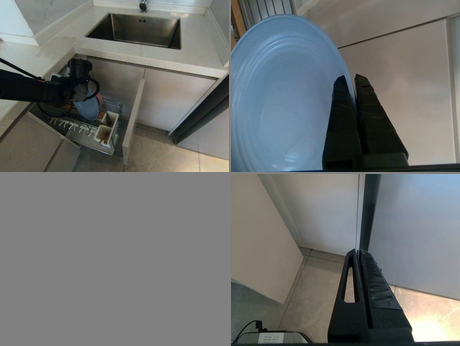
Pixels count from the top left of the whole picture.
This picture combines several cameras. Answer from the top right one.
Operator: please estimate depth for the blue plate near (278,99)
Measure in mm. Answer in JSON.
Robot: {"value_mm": 193}
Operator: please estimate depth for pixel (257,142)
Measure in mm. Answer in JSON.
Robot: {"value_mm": 196}
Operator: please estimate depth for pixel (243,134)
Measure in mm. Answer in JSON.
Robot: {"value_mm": 199}
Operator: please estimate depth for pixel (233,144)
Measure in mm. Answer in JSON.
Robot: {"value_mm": 196}
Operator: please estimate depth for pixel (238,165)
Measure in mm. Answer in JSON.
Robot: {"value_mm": 191}
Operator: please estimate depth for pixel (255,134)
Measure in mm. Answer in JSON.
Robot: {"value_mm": 198}
